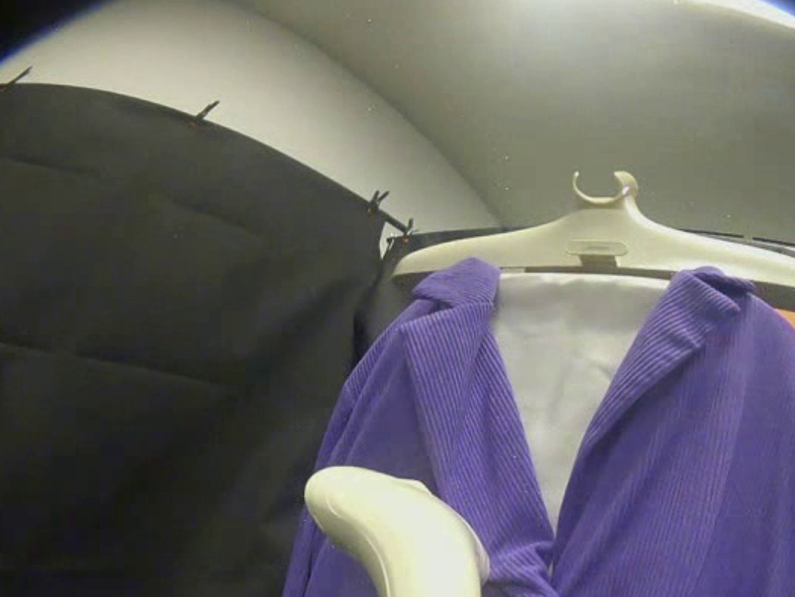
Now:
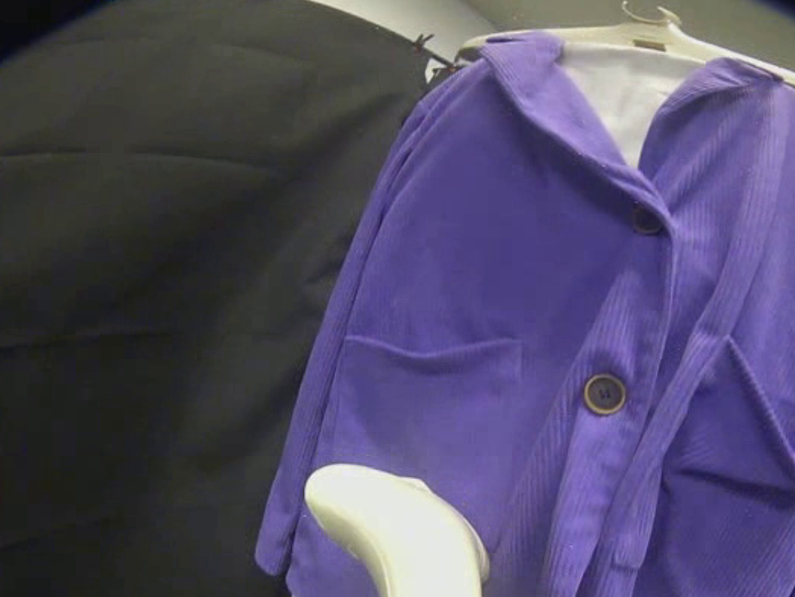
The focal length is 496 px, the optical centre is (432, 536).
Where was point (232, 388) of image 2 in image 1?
out of view
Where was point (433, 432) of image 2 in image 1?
out of view
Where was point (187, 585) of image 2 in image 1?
out of view
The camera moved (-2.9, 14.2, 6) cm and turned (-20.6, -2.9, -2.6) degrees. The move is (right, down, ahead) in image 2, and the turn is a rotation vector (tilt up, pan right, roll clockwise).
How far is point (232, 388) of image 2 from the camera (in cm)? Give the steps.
Match in image 1: out of view, so can't triangulate
Depth: about 71.8 cm
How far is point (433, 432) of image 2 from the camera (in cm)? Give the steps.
Match in image 1: out of view, so can't triangulate
Depth: about 27.8 cm
